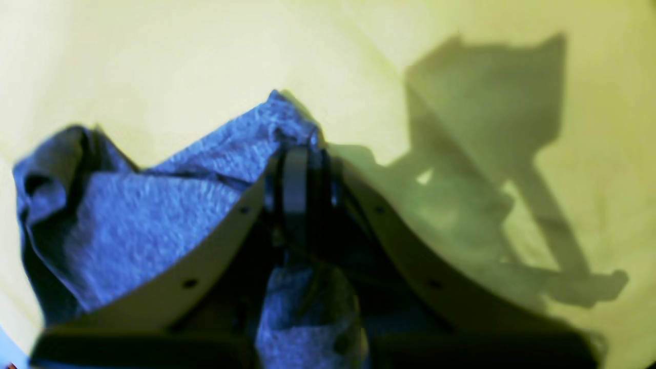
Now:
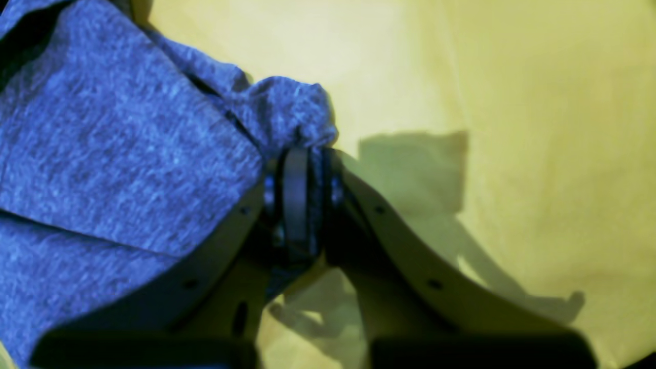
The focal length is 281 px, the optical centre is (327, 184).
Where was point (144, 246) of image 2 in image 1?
hidden
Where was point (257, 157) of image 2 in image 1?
hidden
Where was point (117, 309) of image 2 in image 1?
on the gripper
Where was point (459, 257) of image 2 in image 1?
hidden
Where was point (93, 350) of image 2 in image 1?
on the gripper
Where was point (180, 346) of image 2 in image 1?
on the gripper
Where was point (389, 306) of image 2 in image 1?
on the gripper
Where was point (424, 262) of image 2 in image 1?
on the gripper
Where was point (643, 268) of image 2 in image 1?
out of view
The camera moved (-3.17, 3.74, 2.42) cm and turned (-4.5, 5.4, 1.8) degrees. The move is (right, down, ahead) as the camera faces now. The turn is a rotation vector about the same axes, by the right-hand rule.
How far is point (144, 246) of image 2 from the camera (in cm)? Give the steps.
Same point in image 1: hidden, so can't triangulate
Depth ≈ 13.1 cm
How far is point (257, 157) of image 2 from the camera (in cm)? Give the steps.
Same point in image 1: hidden, so can't triangulate
Depth ≈ 11.8 cm
